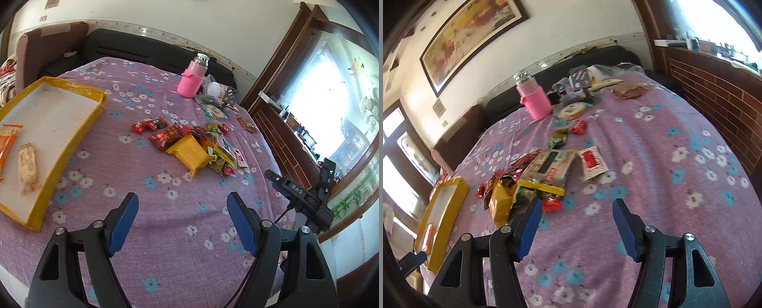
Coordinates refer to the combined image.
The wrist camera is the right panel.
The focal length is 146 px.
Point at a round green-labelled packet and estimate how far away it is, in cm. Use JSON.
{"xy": [573, 110], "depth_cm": 39.3}
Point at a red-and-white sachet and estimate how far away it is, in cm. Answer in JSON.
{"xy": [592, 162], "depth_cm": 23.7}
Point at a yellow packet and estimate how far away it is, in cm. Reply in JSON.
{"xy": [500, 204], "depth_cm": 20.4}
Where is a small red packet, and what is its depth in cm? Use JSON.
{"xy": [552, 204], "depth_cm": 20.3}
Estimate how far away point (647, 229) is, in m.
0.07
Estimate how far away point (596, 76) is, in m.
0.48
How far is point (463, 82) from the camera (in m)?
1.37
